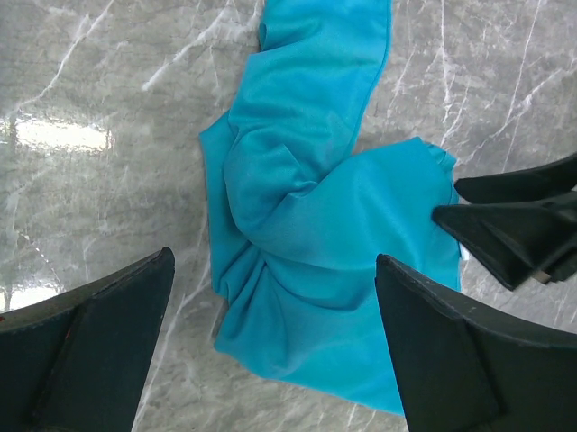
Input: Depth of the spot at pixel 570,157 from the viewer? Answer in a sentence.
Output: Relative to the camera, the spot at pixel 570,157 sits at a depth of 28.6 cm.
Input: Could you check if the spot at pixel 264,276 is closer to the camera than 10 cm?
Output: no
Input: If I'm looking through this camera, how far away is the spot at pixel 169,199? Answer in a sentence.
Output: Looking through the camera, the spot at pixel 169,199 is about 24.2 cm away.
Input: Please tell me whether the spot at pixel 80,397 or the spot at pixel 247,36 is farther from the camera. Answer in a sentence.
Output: Comparing the spot at pixel 80,397 with the spot at pixel 247,36, the object at greater depth is the spot at pixel 247,36.
